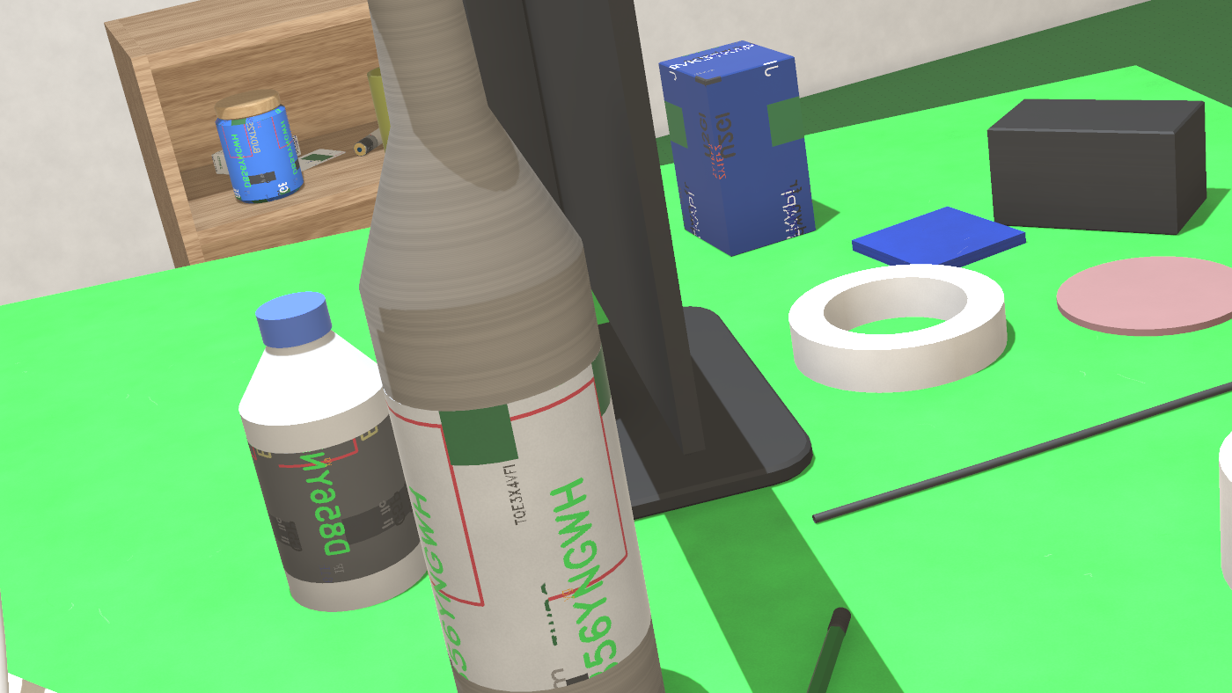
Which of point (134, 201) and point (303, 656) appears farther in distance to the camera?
point (134, 201)

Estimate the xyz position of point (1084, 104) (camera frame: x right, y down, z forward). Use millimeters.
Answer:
(288, -149, 998)

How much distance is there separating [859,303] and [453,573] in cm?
40.6

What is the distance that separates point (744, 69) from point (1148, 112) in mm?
241

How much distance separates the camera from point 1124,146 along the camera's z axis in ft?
3.093

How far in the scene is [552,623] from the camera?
1.822 feet

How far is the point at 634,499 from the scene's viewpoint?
74.4cm

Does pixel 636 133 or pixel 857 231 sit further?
pixel 857 231

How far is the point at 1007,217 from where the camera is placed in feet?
3.292

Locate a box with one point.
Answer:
(738, 146)

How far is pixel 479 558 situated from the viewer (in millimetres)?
547

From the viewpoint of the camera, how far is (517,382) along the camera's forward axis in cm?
52.1

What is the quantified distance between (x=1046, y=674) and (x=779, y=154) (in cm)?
49.9

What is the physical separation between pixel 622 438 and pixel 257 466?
188 mm

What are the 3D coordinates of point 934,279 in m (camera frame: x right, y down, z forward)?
(0.173, -0.037, 0.887)

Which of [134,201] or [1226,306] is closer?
[1226,306]

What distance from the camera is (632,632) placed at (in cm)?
57.7

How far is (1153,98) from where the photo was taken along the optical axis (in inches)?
46.99
